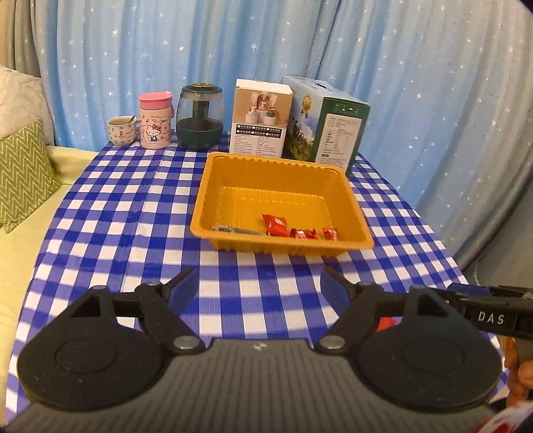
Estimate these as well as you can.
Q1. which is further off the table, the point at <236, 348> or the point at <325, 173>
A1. point at <236, 348>

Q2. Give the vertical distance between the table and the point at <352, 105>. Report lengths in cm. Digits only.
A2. 19.2

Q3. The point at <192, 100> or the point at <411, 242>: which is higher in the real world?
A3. point at <192, 100>

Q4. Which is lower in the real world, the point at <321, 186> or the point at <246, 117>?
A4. point at <321, 186>

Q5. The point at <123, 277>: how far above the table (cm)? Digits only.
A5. 0.0

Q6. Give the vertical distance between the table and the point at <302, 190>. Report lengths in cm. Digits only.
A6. 1.6

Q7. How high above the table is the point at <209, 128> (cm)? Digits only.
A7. 5.5

